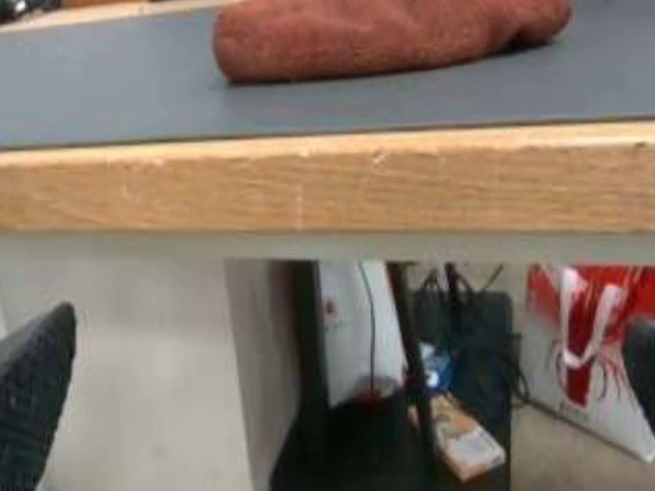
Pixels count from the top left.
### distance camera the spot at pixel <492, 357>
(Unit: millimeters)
1453 millimetres

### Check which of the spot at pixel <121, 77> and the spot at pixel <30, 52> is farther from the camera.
the spot at pixel <30, 52>

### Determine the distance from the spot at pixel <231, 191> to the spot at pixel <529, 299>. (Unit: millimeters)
1276 millimetres

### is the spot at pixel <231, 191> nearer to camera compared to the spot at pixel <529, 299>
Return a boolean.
true

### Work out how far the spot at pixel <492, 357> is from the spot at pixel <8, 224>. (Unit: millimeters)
1298 millimetres

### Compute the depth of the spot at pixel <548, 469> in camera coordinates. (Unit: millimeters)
1270 millimetres

